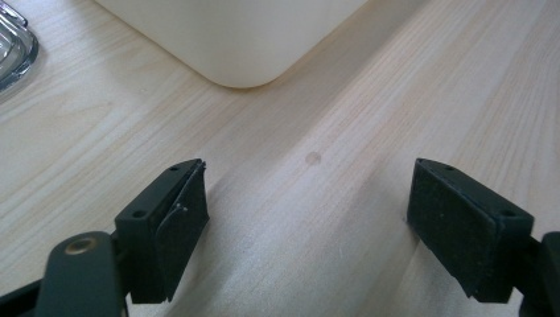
the tabletop at pixel x=370, y=99 depth value: 13.1 cm
more remote of the spot at x=451, y=255 and the spot at x=247, y=271: the spot at x=247, y=271
nearer of the spot at x=491, y=77 and the spot at x=225, y=20: the spot at x=225, y=20
distance the tabletop at pixel x=370, y=99 to the spot at x=491, y=77: 6.4 cm
the spot at x=225, y=20 to the spot at x=451, y=255 straight line: 9.9 cm
